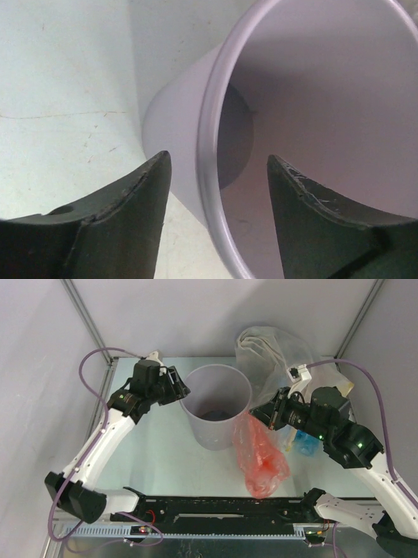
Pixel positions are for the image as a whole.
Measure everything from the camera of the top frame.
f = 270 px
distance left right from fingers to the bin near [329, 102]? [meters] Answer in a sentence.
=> Measured sideways from the fingers, the position of the bin near [329, 102] is 0.133 meters right.
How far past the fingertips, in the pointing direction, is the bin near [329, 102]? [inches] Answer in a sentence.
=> Projected onto the approach axis, the distance from the fingertips to the bin near [329, 102] comes to 5.8 inches.
